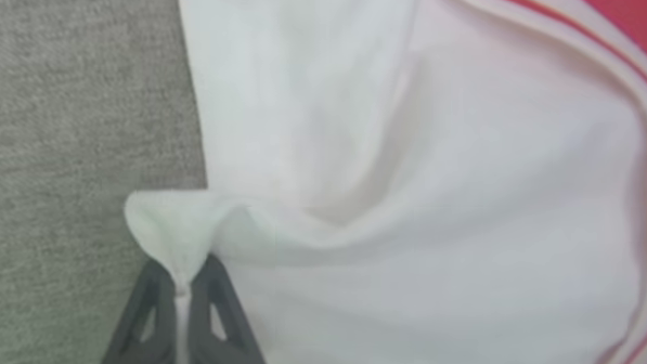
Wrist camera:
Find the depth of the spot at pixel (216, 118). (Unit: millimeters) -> Approximately 110 millimeters.
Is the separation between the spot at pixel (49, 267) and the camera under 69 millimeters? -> no
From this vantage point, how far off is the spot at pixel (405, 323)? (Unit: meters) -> Approximately 0.122 meters.
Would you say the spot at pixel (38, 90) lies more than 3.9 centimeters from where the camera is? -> yes
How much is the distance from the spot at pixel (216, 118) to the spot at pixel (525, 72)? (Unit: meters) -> roughly 0.072 meters
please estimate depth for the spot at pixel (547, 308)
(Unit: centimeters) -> 13.1 centimeters, roughly.
